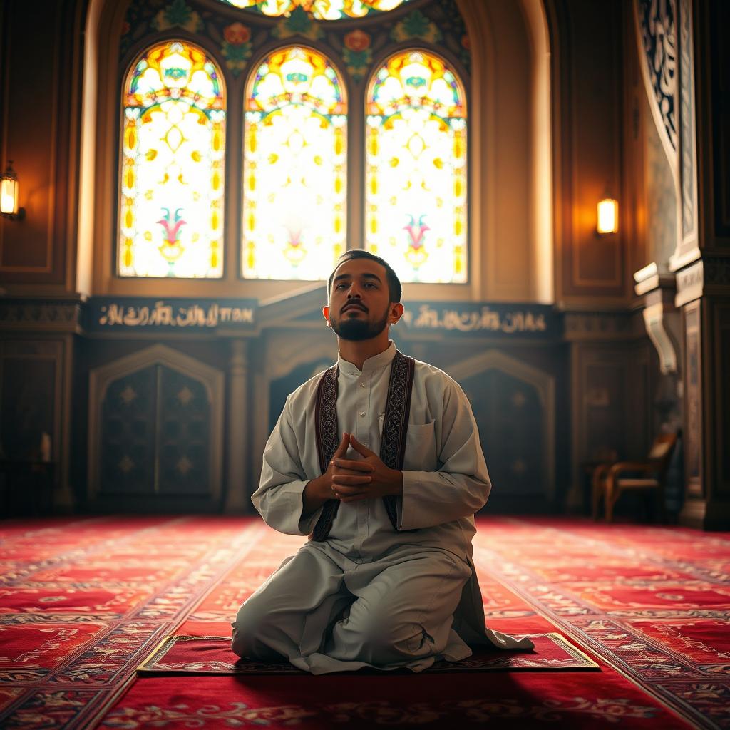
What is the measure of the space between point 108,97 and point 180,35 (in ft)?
3.88

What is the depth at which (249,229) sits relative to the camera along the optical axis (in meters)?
10.5

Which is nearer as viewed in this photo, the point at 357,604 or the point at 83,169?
the point at 357,604

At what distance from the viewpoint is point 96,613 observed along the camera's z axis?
3.45 m

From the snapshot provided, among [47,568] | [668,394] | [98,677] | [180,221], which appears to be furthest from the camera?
[180,221]

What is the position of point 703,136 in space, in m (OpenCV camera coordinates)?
(2.88, -1.95, 7.58)

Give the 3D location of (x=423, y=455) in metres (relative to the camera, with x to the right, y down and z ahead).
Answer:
(0.17, 0.27, 2.62)

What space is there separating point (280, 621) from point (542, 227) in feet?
27.2

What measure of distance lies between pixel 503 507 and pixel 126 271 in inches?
200

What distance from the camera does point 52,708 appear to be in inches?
81.0

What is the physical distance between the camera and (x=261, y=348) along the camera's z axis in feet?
32.4

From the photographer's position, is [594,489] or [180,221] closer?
[594,489]

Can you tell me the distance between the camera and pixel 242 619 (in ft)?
8.25

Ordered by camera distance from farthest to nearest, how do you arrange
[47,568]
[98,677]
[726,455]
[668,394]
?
[668,394] → [726,455] → [47,568] → [98,677]

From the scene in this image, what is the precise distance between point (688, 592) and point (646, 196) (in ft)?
20.6

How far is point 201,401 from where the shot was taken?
973cm

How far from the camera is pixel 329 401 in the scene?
2729 millimetres

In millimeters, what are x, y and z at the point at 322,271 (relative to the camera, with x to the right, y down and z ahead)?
(-503, -1103, 10539)

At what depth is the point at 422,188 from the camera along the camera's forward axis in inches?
420

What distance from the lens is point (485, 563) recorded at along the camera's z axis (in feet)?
17.1

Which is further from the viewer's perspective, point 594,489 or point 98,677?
point 594,489

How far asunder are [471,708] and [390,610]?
1.31ft

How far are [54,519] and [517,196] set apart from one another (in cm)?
628
